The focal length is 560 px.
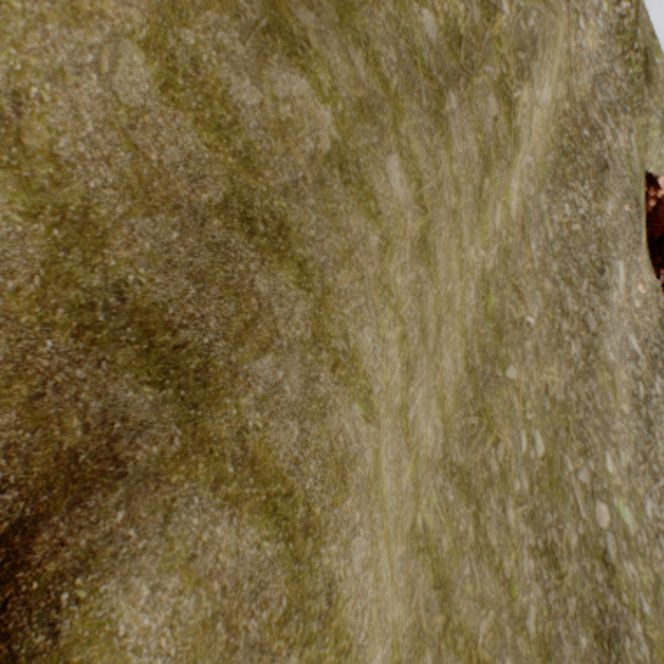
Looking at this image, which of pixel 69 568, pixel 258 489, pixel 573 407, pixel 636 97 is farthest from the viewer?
pixel 636 97

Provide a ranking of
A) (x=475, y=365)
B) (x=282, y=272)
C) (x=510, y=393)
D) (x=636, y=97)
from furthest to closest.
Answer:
(x=636, y=97), (x=510, y=393), (x=475, y=365), (x=282, y=272)

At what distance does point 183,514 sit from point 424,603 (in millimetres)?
9592

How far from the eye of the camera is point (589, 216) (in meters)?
34.6

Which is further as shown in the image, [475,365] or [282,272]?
[475,365]

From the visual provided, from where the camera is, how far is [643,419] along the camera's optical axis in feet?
111

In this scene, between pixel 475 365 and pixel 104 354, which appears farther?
pixel 475 365

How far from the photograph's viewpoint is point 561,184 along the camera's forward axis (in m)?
32.7

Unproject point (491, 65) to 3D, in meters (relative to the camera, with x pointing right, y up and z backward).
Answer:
(6.53, 10.85, -21.75)

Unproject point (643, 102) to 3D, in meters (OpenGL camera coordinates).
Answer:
(31.77, 23.37, -53.16)

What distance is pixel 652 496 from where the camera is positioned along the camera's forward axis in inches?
1216

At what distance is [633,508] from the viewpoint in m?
28.3

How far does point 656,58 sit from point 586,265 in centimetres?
4316

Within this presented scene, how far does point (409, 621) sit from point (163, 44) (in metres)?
14.1

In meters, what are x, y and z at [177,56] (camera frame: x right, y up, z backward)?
(-2.83, 5.16, -10.52)

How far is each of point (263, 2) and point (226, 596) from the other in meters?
11.9

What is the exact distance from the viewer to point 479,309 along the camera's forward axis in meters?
21.6

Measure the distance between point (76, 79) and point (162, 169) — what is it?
180cm

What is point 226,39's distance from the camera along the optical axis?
36.9 ft

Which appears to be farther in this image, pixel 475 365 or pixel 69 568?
pixel 475 365

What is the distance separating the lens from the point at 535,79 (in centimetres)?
2551

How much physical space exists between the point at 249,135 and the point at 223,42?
1.95 metres

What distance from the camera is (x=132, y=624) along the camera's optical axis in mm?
7341
